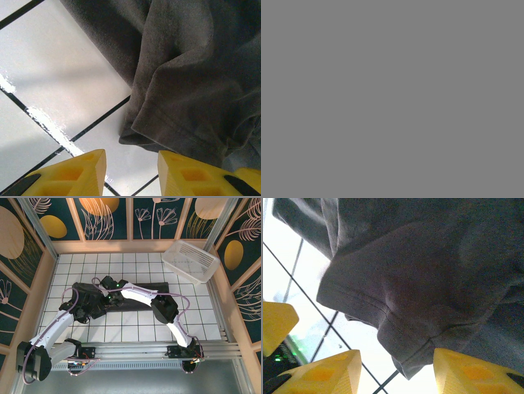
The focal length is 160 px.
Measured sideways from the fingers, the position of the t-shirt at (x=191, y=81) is 5 cm to the right.
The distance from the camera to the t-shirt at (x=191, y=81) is 13 cm.
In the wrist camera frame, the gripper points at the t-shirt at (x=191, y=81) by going up.
